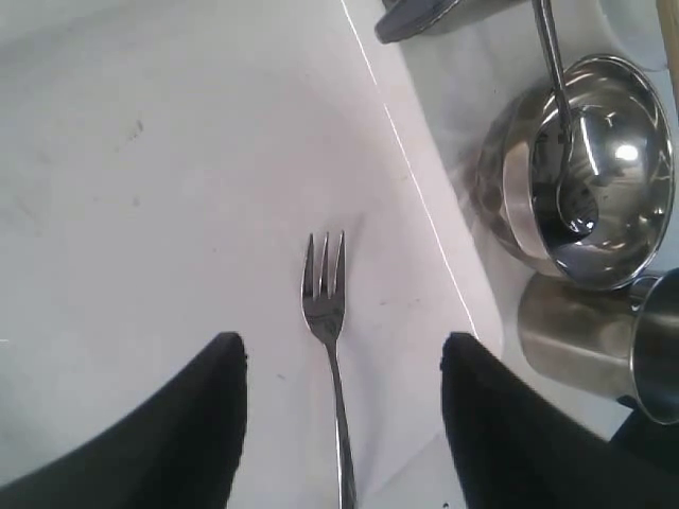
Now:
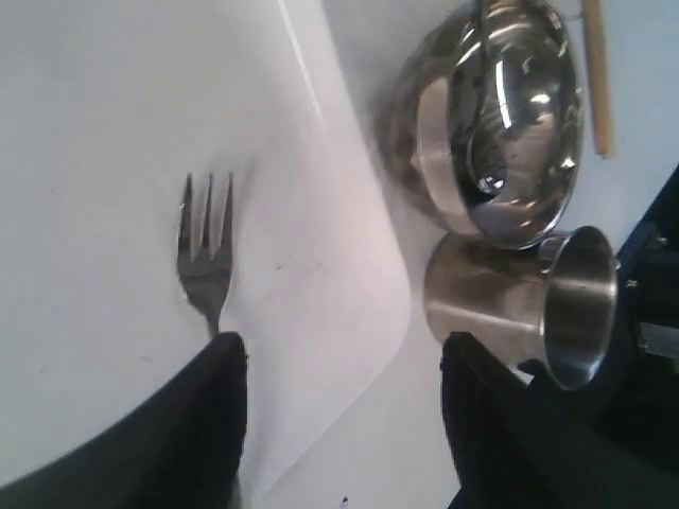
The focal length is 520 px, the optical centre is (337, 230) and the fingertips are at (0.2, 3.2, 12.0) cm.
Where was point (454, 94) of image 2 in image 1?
[540, 150]
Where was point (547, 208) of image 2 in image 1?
[637, 252]
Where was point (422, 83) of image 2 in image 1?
[508, 143]
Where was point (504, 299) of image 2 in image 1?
[599, 334]
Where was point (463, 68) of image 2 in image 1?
[545, 129]
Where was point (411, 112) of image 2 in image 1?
[497, 170]
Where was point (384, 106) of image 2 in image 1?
[473, 165]
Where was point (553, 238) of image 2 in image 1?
[645, 277]
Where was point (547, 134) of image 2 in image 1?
[636, 181]
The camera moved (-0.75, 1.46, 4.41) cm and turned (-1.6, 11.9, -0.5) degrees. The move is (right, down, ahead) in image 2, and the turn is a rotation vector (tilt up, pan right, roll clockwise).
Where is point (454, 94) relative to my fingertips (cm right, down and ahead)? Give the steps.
Same point in image 1: (540, 150)
Lens distortion: small
Without the rotation = (540, 150) rotated by (1.6, -11.9, 0.5) degrees = (425, 141)
Disparity in y = 141 - 94 = 47 px
Pixels from centre = 141 - 230 = -89 px
Depth = (focal length × move down - pixels from centre × move ahead) / disparity = (520 × 1.46 - (-89) × 4.41) / 47 = (759.2 - (-392.49)) / 47 = 1151.69 / 47 = 24.5 cm
Right of the camera = (x - centre x) × depth / focal length = (454 - 337) × 24.5 / 520 = 5.5 cm
Down from the camera = (y - centre y) × depth / focal length = (94 - 230) × 24.5 / 520 = -6.4 cm
Offset = (right, down, depth) - fingertips = (5.5, -6.4, 24.5) - (0.2, 3.2, 12.0) = (5.3, -9.6, 12.5) cm
Would the fingertips close on that exact spot? no
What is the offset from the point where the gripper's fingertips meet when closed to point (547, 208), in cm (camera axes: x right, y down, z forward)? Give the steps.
Same point in image 1: (637, 252)
Lens distortion: small
Without the rotation = (637, 252) rotated by (1.6, -11.9, 0.5) degrees = (506, 238)
Disparity in x = 506 - 547 = -41 px
Pixels from centre = 506 - 337 = 169 px
Depth = (focal length × move right - pixels from centre × move ahead) / disparity = (520 × (-0.75) - 169 × 4.41) / (-41) = (-390 - 745.29) / (-41) = -1135.29 / (-41) = 27.7 cm
Right of the camera = (x - centre x) × depth / focal length = (547 - 337) × 27.7 / 520 = 11.2 cm
Down from the camera = (y - centre y) × depth / focal length = (208 - 230) × 27.7 / 520 = -1.2 cm
Offset = (right, down, depth) - fingertips = (11.2, -1.2, 27.7) - (0.2, 3.2, 12.0) = (11.0, -4.4, 15.7) cm
Would the fingertips close on that exact spot? no
